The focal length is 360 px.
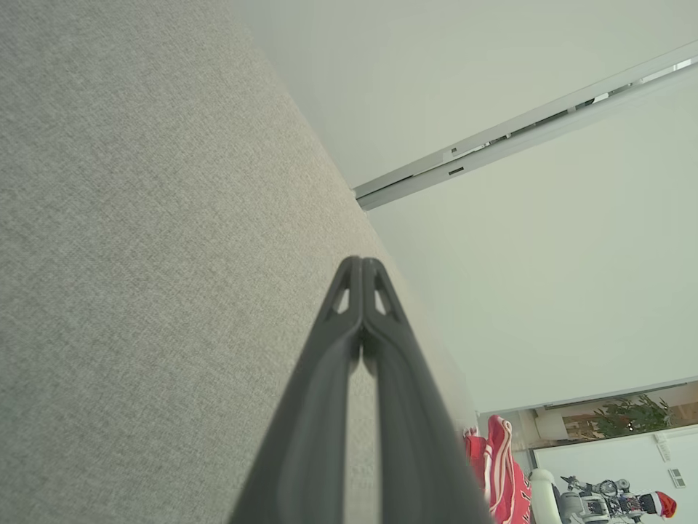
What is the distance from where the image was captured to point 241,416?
212 mm

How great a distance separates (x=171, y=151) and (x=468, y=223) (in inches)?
31.69

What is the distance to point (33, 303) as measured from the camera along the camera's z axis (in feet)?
0.461

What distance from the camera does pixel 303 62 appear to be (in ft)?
2.315

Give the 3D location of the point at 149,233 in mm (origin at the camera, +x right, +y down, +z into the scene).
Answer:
(-109, -16, 191)

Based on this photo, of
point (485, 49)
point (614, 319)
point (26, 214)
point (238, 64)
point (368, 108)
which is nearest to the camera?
point (26, 214)

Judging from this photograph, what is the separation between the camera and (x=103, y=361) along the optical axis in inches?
6.21

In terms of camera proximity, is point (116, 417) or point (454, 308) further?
point (454, 308)

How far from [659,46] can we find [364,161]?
0.600 m

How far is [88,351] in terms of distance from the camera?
0.153 m

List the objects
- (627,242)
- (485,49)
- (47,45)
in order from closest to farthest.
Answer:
(47,45)
(485,49)
(627,242)

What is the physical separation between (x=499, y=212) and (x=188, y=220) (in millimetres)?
817

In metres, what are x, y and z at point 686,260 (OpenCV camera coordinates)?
(0.871, -0.002, 0.875)

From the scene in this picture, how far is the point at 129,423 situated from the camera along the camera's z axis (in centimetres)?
16.1

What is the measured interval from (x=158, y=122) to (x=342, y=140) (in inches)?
24.76

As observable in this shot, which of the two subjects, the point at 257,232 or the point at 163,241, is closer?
the point at 163,241

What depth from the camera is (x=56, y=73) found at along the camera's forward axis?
0.554 feet

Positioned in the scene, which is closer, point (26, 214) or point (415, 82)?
point (26, 214)

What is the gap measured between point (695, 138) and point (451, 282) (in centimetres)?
62.4

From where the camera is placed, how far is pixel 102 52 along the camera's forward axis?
0.195 metres

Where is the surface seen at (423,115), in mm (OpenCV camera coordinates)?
(161, -317, 749)

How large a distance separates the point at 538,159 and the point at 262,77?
2.168ft

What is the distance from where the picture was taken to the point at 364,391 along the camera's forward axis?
1.074ft
